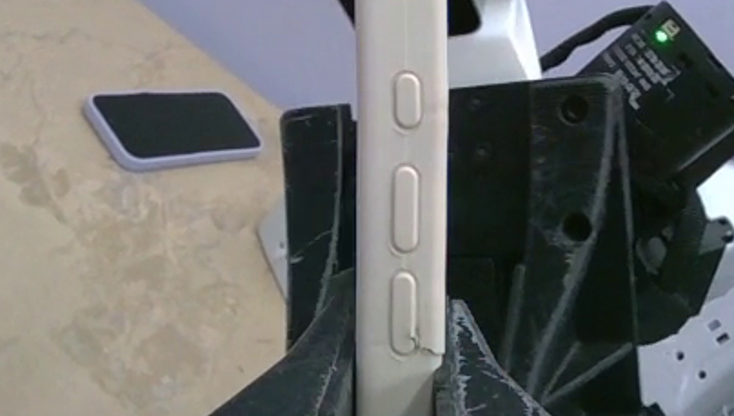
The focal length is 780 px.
Which sits in front relative to the camera, the surface at column 714, row 338 or the surface at column 424, row 84?
=> the surface at column 424, row 84
Is the surface at column 360, row 364 in excess of 7 centimeters from the lens? (yes/no)
=> yes
What's the z-distance of the surface at column 524, row 289 from the camera?
=> 19.2 centimeters
I'd like to know the distance between the surface at column 714, row 338 and the surface at column 647, row 380.
=> 5.2 centimeters
From this vantage point, how far off is the surface at column 647, row 380?
=> 50.4 centimeters
Estimate depth: the surface at column 687, row 9.
=> 67.6 centimeters
